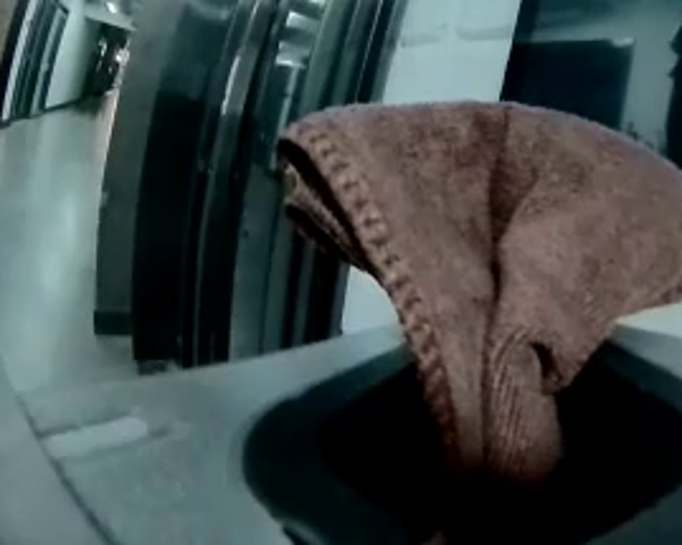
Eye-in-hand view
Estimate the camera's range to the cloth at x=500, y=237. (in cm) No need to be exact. I'd say 7 centimeters.
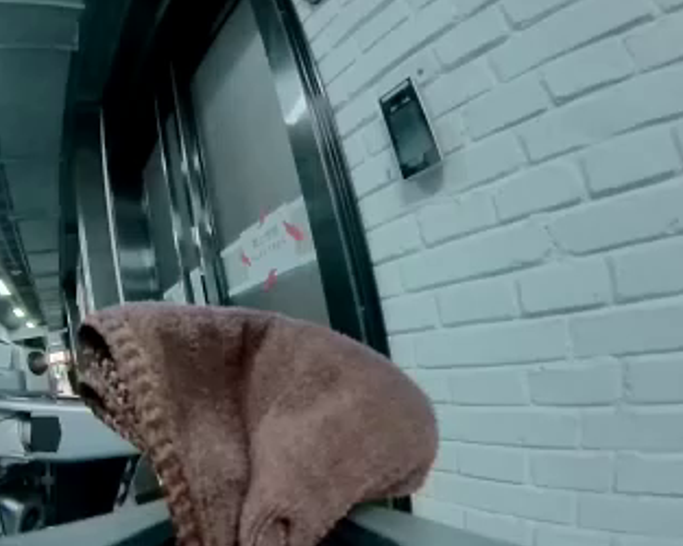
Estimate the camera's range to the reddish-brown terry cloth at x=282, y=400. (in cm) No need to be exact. I'd say 8 centimeters.
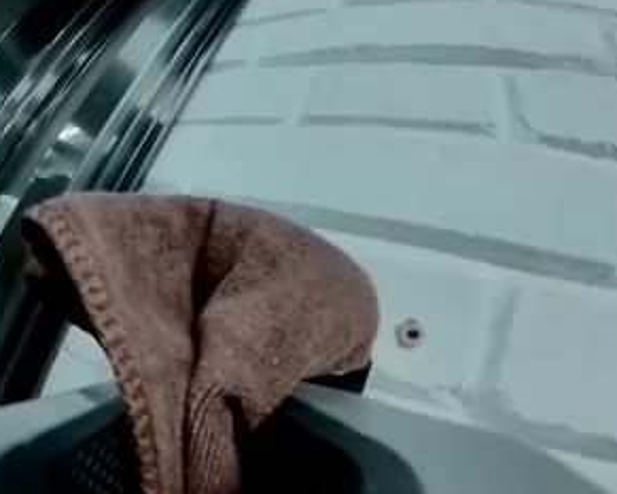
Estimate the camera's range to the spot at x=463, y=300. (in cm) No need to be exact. I'd say 14 centimeters.
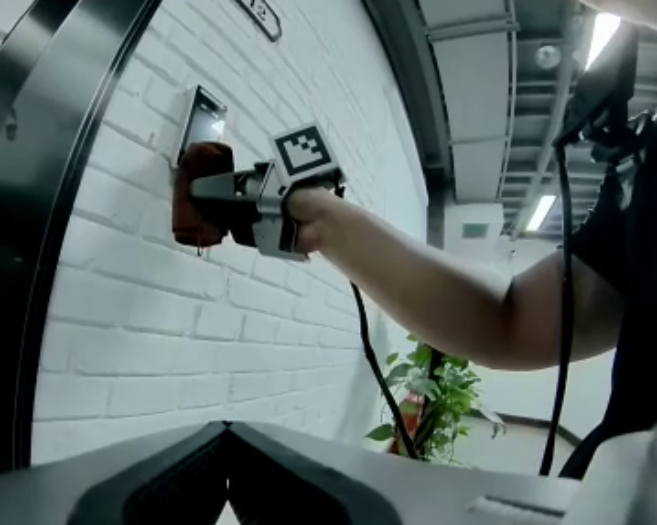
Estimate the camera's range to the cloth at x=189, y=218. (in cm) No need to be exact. I'd say 33 centimeters.
